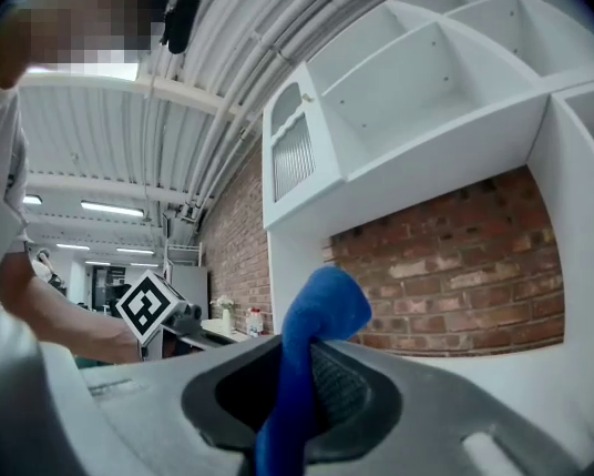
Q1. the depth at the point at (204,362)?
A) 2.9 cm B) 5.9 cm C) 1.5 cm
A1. B

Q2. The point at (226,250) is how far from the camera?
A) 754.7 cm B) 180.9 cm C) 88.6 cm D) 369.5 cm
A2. B

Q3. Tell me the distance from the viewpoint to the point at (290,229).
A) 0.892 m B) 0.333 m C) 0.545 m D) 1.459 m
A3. C

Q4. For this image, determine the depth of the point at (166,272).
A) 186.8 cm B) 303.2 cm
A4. A

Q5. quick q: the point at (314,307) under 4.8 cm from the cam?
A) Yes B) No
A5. B

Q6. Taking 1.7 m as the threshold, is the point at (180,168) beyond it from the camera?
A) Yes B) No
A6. A

